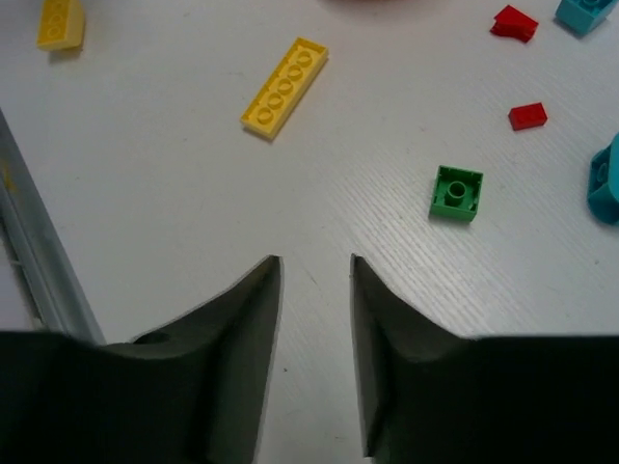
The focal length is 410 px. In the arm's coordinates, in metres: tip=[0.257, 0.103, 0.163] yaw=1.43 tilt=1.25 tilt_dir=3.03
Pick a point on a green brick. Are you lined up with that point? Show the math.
Green brick: at (456, 193)
Spot straight below the gripper: (345, 319)
Error right in the image ≈ 0.083 m
Error up in the image ≈ 0.090 m
Image right, in the arm's axes = (cos(yaw), sin(yaw)) = (cos(1.43), sin(1.43)) = (0.140, 0.990)
Image up, in the arm's axes = (-sin(yaw), cos(yaw)) = (-0.990, 0.140)
Move = error right × image right + error up × image up = 0.083 × (0.140, 0.990) + 0.090 × (-0.990, 0.140) = (-0.077, 0.095) m
Goal = tip + move = (0.257, 0.103) + (-0.077, 0.095) = (0.180, 0.198) m
Length of the move = √((-0.077)² + 0.095²) = 0.122 m
Lined up (within 0.02 m)? 0.122 ≥ 0.02, so no
